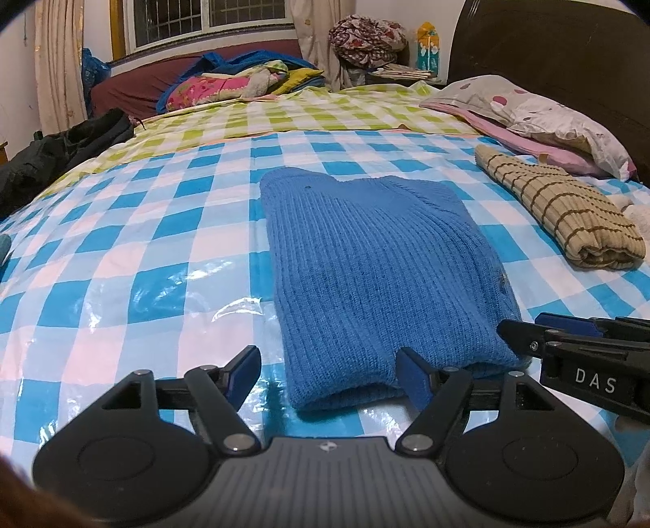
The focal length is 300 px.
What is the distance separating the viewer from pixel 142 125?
0.88m

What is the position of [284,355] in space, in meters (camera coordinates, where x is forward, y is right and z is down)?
(0.164, -0.024, 0.041)

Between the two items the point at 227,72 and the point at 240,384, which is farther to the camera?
the point at 227,72

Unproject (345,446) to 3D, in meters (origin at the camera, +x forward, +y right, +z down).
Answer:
(0.059, 0.004, 0.036)

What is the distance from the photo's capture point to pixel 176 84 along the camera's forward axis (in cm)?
146.5

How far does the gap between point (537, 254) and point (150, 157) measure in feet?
2.31

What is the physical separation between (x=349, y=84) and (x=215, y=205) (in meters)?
1.94

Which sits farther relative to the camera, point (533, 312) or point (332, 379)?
point (533, 312)

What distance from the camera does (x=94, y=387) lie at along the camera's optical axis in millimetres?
162

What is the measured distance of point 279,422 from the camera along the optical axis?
159mm

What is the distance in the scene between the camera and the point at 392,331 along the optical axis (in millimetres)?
155

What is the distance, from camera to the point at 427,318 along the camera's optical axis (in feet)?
0.52

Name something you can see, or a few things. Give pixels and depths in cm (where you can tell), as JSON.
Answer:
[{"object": "blue ribbed sweater", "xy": [378, 260], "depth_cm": 17.8}, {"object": "pillow", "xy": [547, 113], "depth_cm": 53.1}, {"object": "blue-and-white checked bed cover", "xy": [142, 264], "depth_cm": 25.4}, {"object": "dark headboard", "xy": [547, 48]}]

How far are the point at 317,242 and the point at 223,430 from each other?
14.2 cm

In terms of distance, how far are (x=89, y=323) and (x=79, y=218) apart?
0.841 ft

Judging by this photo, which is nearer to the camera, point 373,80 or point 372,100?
point 372,100

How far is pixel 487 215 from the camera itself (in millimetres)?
316

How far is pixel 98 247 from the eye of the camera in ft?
0.91
